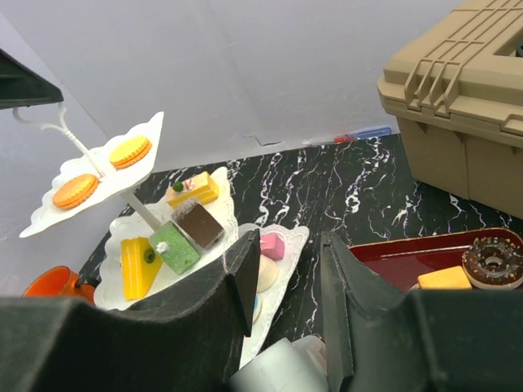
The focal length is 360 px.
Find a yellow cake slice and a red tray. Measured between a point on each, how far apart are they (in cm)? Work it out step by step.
Yellow cake slice: pixel (200, 188), depth ≈ 48.7 cm
Red tray: pixel (405, 259), depth ≈ 49.1 cm
Offset across the image ≈ 29.6 cm
Depth offset = 49.1 − 48.7 = 0.4 cm
Straight-line distance = √(offset across the image² + depth offset²) = √(29.6² + 0.4²) = 29.6 cm
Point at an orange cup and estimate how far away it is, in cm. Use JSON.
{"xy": [57, 284], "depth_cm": 59.6}
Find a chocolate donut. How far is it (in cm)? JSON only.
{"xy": [495, 265], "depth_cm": 41.9}
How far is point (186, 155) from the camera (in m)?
0.895
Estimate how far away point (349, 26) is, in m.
0.612
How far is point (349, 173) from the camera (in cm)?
66.5
